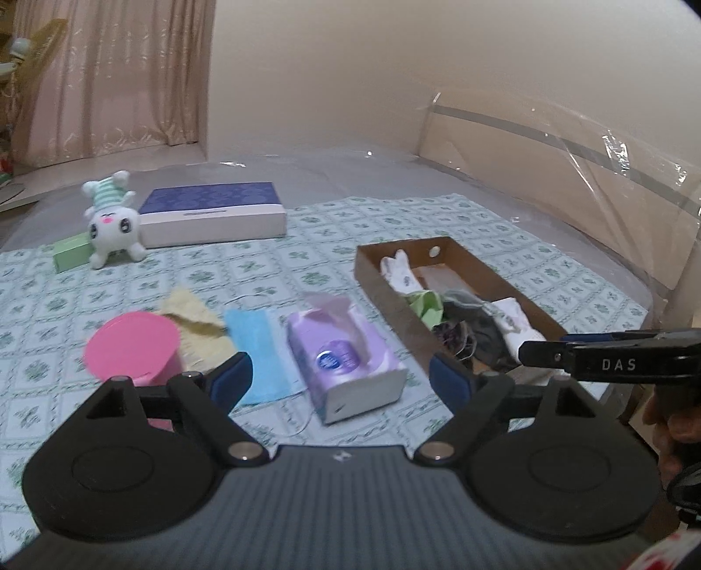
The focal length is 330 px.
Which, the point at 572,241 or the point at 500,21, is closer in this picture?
the point at 572,241

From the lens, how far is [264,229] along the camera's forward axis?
0.705 metres

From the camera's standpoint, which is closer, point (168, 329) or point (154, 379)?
point (154, 379)

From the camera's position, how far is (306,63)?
1.328 m

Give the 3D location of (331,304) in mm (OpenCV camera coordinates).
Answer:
(-12, 30, 366)

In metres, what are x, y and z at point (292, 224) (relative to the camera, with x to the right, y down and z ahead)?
(-0.120, -0.130, 0.787)

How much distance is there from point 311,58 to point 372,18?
0.436 m

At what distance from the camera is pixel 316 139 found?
5.099ft

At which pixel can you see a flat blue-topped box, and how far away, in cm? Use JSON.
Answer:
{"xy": [215, 213], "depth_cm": 67.7}

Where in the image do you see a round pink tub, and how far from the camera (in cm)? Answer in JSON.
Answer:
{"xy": [136, 347], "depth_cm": 23.5}

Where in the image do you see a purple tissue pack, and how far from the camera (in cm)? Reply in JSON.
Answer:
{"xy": [346, 355], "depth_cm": 34.2}

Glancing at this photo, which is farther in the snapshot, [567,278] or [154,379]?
[567,278]

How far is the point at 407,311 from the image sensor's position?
44.3 centimetres

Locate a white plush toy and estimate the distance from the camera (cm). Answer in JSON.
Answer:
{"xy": [112, 219], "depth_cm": 52.8}

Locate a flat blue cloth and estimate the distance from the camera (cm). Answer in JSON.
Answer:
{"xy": [259, 351], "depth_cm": 42.6}

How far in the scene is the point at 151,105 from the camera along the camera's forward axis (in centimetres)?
165.3

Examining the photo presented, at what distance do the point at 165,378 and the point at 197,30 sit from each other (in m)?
2.145

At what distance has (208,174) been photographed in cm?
113.8

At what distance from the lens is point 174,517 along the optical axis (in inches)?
1.44

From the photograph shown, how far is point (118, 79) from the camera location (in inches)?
56.11

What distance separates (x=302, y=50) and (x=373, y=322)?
1.413 metres

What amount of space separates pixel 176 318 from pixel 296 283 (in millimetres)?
227

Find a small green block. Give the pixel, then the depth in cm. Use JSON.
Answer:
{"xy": [70, 252], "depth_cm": 52.2}
